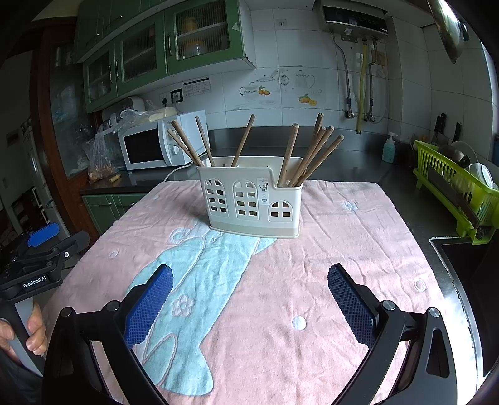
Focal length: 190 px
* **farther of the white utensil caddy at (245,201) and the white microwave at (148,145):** white microwave
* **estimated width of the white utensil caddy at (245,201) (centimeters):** 18.6
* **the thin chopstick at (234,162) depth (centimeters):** 35.0
